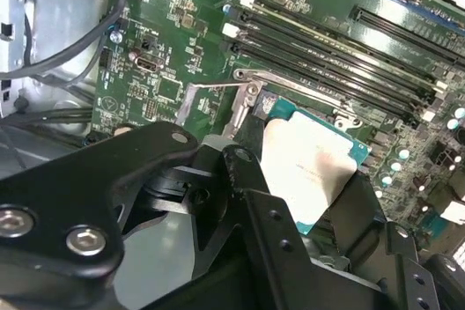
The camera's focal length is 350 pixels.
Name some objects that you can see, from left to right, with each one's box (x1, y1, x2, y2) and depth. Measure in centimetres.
- black cable: [0, 108, 92, 126], 27.9 cm
- black cable: [15, 124, 84, 148], 29.3 cm
- black cable: [24, 15, 107, 103], 26.9 cm

